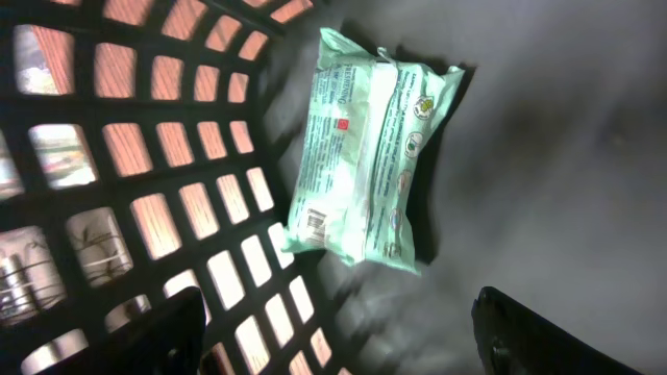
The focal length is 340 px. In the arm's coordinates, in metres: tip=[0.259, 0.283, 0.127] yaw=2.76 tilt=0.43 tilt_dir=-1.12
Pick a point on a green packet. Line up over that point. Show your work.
Green packet: at (380, 98)
Going straight down, the gripper lands at: (385, 229)
Gap right in the picture: about -0.005 m
Gap up in the picture: about 0.064 m
Picture right, in the arm's axes = (cos(yaw), sin(yaw)) = (cos(2.76), sin(2.76)) = (-0.928, 0.372)
Picture up, in the arm's axes = (-sin(yaw), cos(yaw)) = (-0.372, -0.928)
Move = gap right * picture right + gap up * picture up = -0.005 * (-0.928, 0.372) + 0.064 * (-0.372, -0.928) = (-0.019, -0.061) m
Target = tip + move = (0.259, 0.283) + (-0.019, -0.061) = (0.240, 0.222) m
Distance to move = sqrt((-0.019)^2 + (-0.061)^2) = 0.064 m
Already lined up (within 0.02 m)? 0.064 >= 0.02, so no
